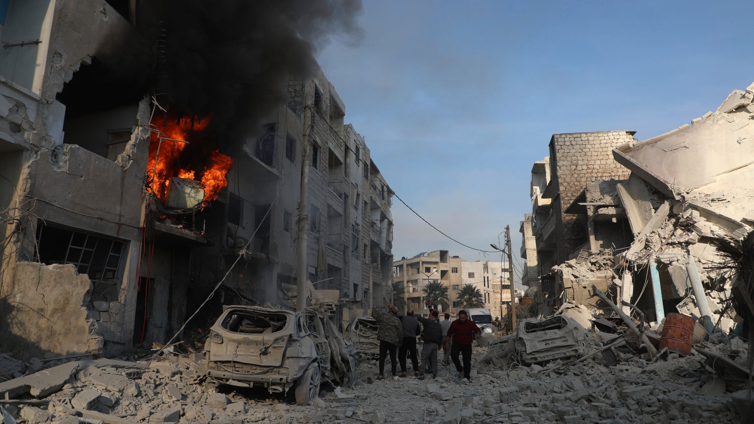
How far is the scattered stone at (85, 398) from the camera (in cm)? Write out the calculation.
Opposite edges: (71, 400), (98, 399)
True size: about 32.3 cm
Size in the image = sqrt((98 - 71)^2 + (400 - 399)^2) = 27 px
Focal length: about 480 px
Distance from the camera = focal length * true size / size in the image = 480 * 32.3 / 27 = 574.2 cm
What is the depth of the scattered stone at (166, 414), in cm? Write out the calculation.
Opposite edges: (148, 421), (180, 413)
True size: about 39.7 cm
Size in the image = sqrt((180 - 148)^2 + (421 - 413)^2) = 33 px
Distance from the camera = focal length * true size / size in the image = 480 * 39.7 / 33 = 577.5 cm
